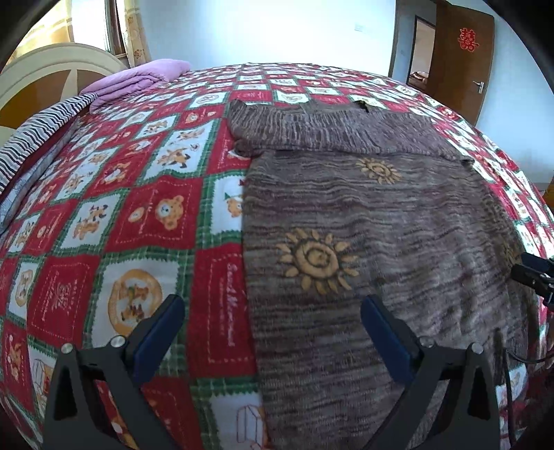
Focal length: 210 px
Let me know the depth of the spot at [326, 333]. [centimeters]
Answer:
10.3
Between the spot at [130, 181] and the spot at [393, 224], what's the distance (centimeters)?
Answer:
26.9
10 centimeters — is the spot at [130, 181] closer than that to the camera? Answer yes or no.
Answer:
No
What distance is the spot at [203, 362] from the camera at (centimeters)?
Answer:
9.5
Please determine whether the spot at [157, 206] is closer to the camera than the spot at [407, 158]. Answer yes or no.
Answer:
Yes
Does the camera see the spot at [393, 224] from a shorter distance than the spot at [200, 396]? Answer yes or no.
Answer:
No
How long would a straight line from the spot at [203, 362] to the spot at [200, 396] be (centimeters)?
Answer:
2.1
